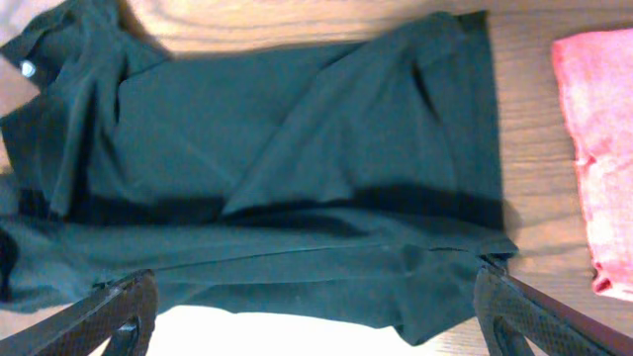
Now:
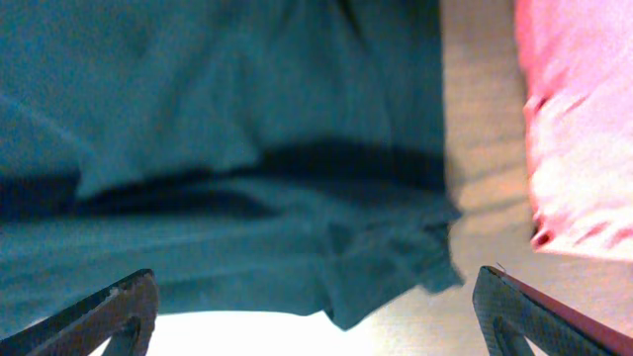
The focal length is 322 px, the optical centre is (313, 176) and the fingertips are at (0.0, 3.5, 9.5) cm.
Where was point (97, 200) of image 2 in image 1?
[236, 217]
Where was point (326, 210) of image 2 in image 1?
[402, 235]
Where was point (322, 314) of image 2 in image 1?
[392, 329]
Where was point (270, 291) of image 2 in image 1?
[352, 302]
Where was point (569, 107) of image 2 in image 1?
[615, 167]
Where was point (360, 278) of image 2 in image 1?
[428, 297]
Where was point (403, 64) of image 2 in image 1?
[465, 130]
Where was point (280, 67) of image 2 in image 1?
[372, 130]
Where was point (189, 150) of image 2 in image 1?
[303, 186]
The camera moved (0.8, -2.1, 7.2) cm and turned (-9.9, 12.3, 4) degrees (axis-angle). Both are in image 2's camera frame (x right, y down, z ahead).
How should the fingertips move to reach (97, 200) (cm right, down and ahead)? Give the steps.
Same point in image 1: (236, 217)
Lens distortion: small
With the camera's turn undone = (236, 217) rotated by (9.9, -12.3, -4) degrees = (160, 170)
Disparity in x = 160 - 97 = 63 px
Pixels from centre = 160 - 313 = -153 px
Depth = (focal length * move right - pixels from centre * move ahead) / disparity = (322 * 0.8 - (-153) * 7.2) / 63 = (257.6 - (-1101.6)) / 63 = 1359.2 / 63 = 21.6 cm
Right of the camera: about -14.7 cm
Down from the camera: about 1.6 cm
Offset = (right, down, depth) - fingertips = (-14.7, 1.6, 21.6) - (0.0, 3.5, 9.5) = (-14.7, -1.9, 12.1) cm
Between the fingers? no
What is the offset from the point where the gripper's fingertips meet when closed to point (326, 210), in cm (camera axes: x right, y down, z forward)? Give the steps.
Same point in image 1: (402, 235)
Lens distortion: small
With the camera's turn undone = (402, 235) rotated by (9.9, -12.3, -4) degrees = (332, 174)
Disparity in y = 174 - 210 = -36 px
Pixels from centre = 174 - 176 = -2 px
Depth = (focal length * move down - pixels from centre * move ahead) / disparity = (322 * (-2.1) - (-2) * 7.2) / (-36) = (-676.2 - (-14.4)) / (-36) = -661.8 / (-36) = 18.4 cm
Right of the camera = (x - centre x) * depth / focal length = (326 - 313) * 18.4 / 322 = 0.7 cm
Down from the camera = (y - centre y) * depth / focal length = (210 - 176) * 18.4 / 322 = 1.9 cm
Offset = (right, down, depth) - fingertips = (0.7, 1.9, 18.4) - (0.0, 3.5, 9.5) = (0.7, -1.6, 8.9) cm
Between the fingers? no
